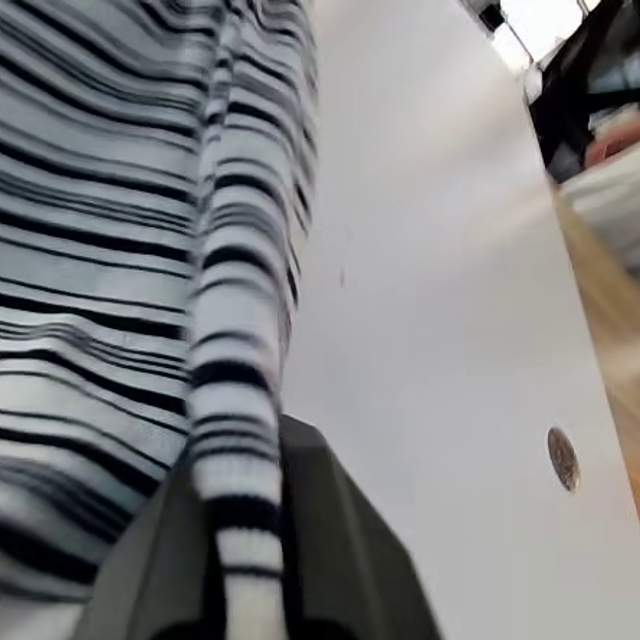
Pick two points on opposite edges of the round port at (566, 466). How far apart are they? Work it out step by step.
True size ≈ 4.0 cm
Endpoints: (552, 428), (574, 488)
Apparent size = √((574 - 552)² + (488 - 428)²) = 64 px
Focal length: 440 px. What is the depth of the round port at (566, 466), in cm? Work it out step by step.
Distance = focal length · true size / apparent size = 440 · 4.0 / 64 = 27.5 cm
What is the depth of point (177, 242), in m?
0.119
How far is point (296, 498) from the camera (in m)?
0.065
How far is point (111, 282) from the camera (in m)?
0.109
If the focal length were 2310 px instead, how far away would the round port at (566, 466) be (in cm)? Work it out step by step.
Distance = focal length · true size / apparent size = 2310 · 4.0 / 64 = 144.4 cm
